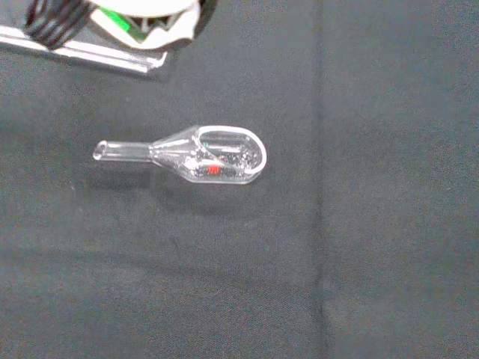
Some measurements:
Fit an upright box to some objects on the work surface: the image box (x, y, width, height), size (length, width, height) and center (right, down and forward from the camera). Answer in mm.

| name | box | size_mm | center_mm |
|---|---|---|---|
| clear glass scoop | [93, 126, 173, 58] | [106, 35, 19] | [-37, -17, 298] |

